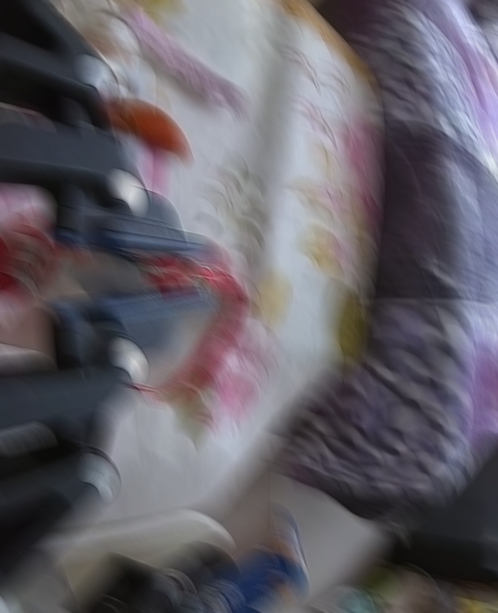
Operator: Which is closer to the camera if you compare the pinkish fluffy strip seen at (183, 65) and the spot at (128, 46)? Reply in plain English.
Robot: Of the pinkish fluffy strip seen at (183, 65) and the spot at (128, 46), the one in front from the camera's view is the spot at (128, 46).
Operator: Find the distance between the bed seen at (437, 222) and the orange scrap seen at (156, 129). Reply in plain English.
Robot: Between the bed seen at (437, 222) and the orange scrap seen at (156, 129), the distance is 38.2 centimetres.
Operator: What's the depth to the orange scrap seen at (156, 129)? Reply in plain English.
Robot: In camera coordinates, the orange scrap seen at (156, 129) has a depth of 23.9 centimetres.
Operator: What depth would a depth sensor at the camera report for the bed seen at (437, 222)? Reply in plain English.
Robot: From where the picture was taken, the bed seen at (437, 222) is about 44.6 centimetres away.
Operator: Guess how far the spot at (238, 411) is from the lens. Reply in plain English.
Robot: The camera depth at the spot at (238, 411) is 33.0 centimetres.
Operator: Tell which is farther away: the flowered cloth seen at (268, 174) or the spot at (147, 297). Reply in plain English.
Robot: Between the flowered cloth seen at (268, 174) and the spot at (147, 297), the greater distance from the camera belongs to the flowered cloth seen at (268, 174).
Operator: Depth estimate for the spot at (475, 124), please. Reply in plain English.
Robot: The depth of the spot at (475, 124) is 58.8 centimetres.
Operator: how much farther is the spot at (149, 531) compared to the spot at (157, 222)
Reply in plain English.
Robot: The depth offset of the spot at (149, 531) relative to the spot at (157, 222) is 15.7 centimetres.
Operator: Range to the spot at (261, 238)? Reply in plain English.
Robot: Looking through the camera, the spot at (261, 238) is about 32.6 centimetres away.
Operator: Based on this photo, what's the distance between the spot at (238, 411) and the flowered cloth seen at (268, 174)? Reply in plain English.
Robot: A string stretched from the spot at (238, 411) to the flowered cloth seen at (268, 174) would measure 21.9 centimetres.
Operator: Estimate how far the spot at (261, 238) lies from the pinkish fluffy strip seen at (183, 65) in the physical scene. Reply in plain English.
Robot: The distance of the pinkish fluffy strip seen at (183, 65) from the spot at (261, 238) is about 16.7 centimetres.
